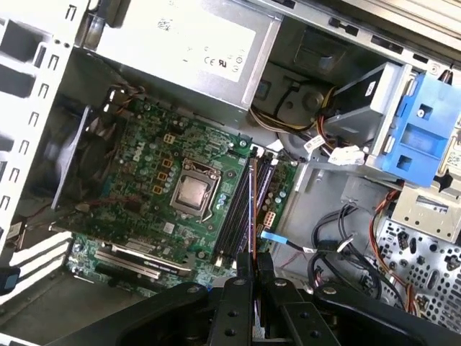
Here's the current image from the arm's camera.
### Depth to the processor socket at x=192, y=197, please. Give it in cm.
37.0 centimeters.

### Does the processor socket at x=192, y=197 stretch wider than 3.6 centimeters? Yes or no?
Yes.

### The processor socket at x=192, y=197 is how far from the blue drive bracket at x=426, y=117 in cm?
26.3 centimeters.

